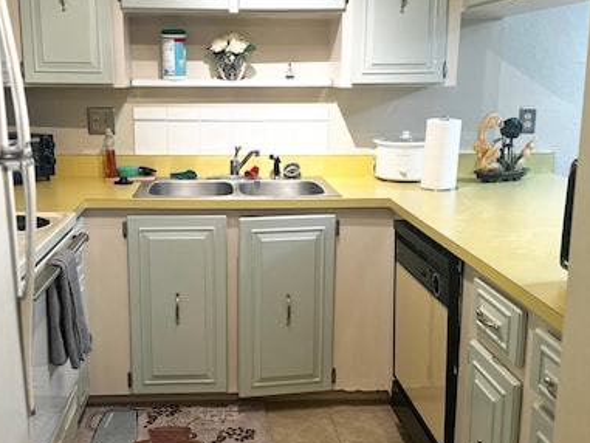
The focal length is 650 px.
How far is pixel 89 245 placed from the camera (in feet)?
8.49

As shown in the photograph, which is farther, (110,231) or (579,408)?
(110,231)

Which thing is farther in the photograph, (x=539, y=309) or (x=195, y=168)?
(x=195, y=168)

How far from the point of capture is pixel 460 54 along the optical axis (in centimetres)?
318

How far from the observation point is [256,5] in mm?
2745

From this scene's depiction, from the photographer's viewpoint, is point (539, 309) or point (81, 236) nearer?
point (539, 309)

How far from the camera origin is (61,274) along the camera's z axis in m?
2.00

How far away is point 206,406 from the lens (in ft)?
9.27

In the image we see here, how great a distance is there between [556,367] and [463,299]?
1.82ft

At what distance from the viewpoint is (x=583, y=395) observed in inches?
38.5

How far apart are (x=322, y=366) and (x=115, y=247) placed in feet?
3.30

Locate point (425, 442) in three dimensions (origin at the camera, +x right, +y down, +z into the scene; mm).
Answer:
(438, 747, 2257)

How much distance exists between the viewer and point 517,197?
2.67m

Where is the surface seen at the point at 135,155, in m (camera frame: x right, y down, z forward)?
(-0.77, -0.32, 3.10)

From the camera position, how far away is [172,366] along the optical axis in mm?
2714

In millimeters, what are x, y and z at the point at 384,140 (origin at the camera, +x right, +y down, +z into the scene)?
(406, -371, 3015)

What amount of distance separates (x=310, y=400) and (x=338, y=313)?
432 millimetres

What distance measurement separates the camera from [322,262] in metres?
2.70

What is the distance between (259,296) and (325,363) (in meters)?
0.42

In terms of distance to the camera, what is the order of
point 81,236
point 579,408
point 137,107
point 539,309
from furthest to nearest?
point 137,107 → point 81,236 → point 539,309 → point 579,408

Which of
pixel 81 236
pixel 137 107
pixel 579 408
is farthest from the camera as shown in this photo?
pixel 137 107

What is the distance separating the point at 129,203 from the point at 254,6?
3.23 ft

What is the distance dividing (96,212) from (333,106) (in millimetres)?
1259
